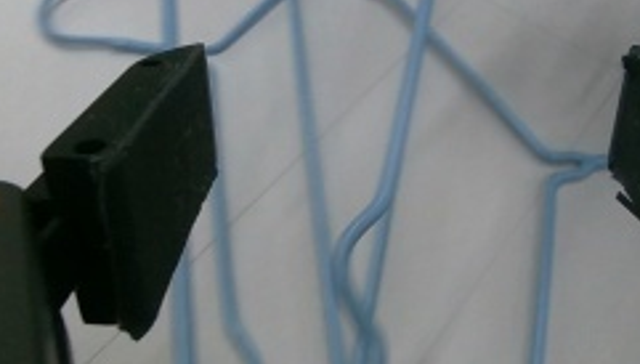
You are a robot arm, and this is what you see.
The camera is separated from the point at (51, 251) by 7.6 centimeters.
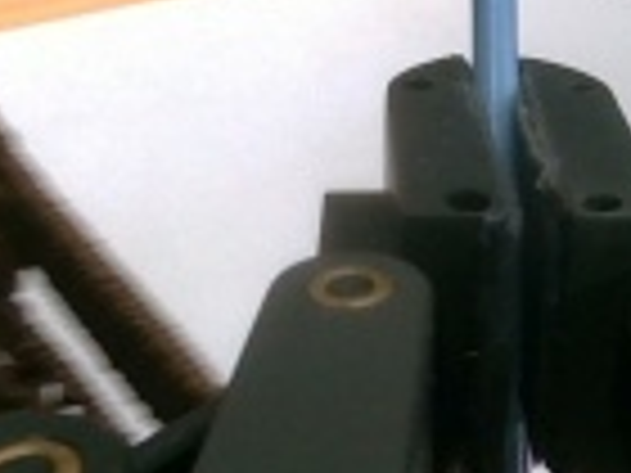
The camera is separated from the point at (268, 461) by 6.2 centimeters.
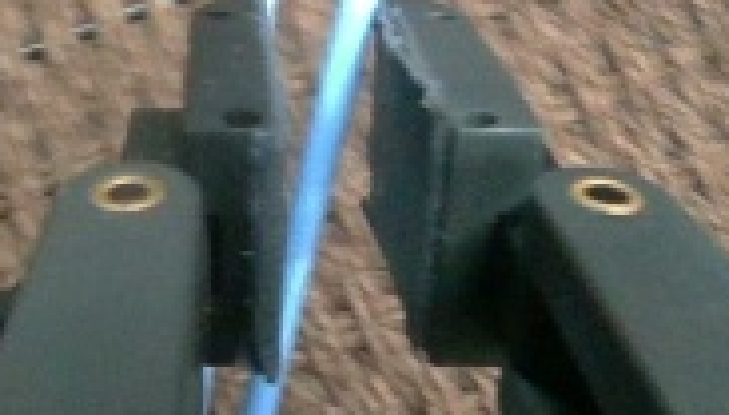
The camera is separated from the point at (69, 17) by 16.9 centimeters.
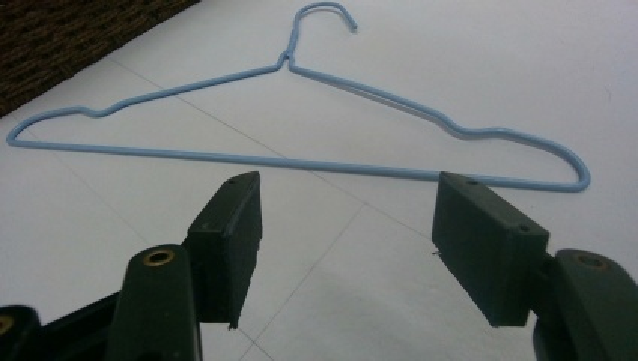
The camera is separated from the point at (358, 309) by 15.4 centimeters.
